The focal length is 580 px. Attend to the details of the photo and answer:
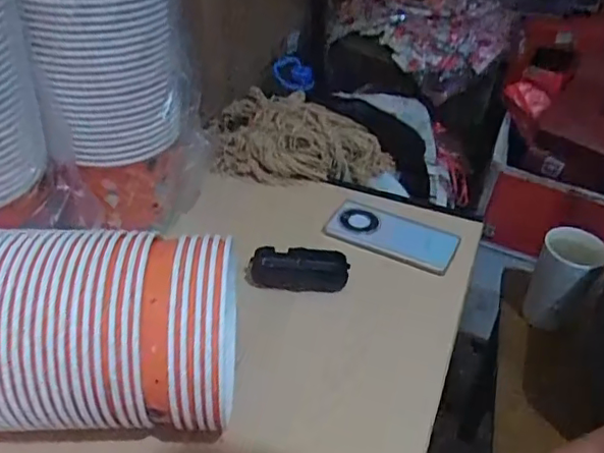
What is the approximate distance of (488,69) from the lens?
1617 mm

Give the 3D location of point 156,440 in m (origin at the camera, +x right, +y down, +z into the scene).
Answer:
(-0.126, 0.185, 0.504)

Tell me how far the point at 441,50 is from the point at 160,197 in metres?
1.018

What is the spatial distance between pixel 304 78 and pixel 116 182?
3.265 ft

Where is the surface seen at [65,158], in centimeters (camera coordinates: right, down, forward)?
(-23.3, -6.7, 57.2)

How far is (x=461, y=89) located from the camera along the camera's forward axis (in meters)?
1.629

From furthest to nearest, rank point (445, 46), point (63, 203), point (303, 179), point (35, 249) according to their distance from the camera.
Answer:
point (445, 46) → point (303, 179) → point (63, 203) → point (35, 249)

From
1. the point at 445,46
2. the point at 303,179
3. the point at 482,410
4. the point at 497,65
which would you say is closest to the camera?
the point at 303,179

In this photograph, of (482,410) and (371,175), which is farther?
(482,410)

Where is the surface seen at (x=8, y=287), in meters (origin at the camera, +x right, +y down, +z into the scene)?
(-0.236, 0.049, 0.468)

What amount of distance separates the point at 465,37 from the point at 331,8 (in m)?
0.364

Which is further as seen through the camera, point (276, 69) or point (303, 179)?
point (276, 69)

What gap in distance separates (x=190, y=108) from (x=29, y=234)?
243 mm

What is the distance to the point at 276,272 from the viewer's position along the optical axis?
2.206ft

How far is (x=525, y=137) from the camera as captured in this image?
4.478 feet

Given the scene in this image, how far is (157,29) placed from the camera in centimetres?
56.4

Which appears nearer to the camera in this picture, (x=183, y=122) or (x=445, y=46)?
(x=183, y=122)

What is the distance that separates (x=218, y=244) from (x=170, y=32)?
0.752ft

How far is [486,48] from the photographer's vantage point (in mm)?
1556

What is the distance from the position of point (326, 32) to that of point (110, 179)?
3.412 ft

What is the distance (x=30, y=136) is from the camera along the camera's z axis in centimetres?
54.1

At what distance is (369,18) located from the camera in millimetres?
1445

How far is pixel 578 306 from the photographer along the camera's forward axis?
0.839 metres
